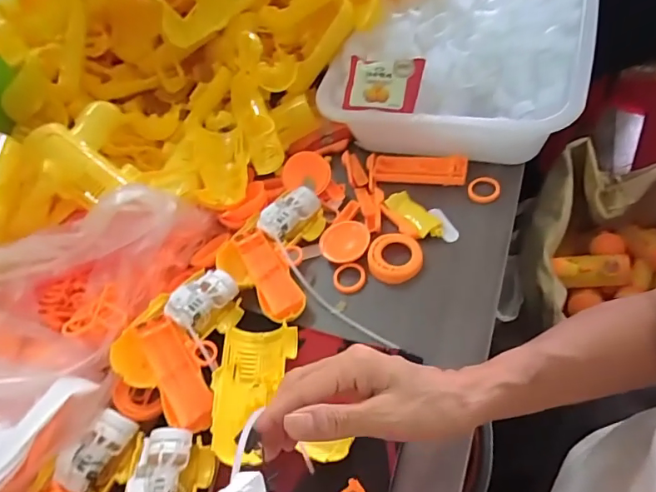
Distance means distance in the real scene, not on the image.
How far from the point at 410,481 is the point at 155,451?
0.686 feet

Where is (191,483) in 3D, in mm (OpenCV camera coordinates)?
(-114, 199, 398)

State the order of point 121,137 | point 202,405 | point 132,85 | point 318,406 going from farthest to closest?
1. point 132,85
2. point 121,137
3. point 202,405
4. point 318,406

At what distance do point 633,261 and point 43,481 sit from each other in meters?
0.969

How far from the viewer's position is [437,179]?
0.546 meters

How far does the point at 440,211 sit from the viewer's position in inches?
20.82

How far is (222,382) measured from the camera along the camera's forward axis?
17.13 inches

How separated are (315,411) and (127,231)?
0.311 metres

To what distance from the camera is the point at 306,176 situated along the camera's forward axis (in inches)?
22.01

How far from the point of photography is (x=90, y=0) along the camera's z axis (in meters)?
0.613

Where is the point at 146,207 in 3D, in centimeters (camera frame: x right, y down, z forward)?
(-17.8, -3.8, 46.4)

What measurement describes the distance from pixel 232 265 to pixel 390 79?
0.272 meters

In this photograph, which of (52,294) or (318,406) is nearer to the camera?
(318,406)

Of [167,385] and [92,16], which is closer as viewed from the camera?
[167,385]

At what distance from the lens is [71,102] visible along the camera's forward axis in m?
0.621

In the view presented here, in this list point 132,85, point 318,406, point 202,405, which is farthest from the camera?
point 132,85

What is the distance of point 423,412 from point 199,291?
292 mm

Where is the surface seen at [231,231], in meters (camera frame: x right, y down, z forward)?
(-0.116, -0.018, 0.564)

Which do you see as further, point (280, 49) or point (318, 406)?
point (280, 49)

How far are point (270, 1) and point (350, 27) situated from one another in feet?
0.461

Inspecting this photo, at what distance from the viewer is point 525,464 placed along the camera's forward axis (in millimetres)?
494

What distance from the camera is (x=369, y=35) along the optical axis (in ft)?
1.819

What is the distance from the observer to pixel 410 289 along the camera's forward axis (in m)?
0.486
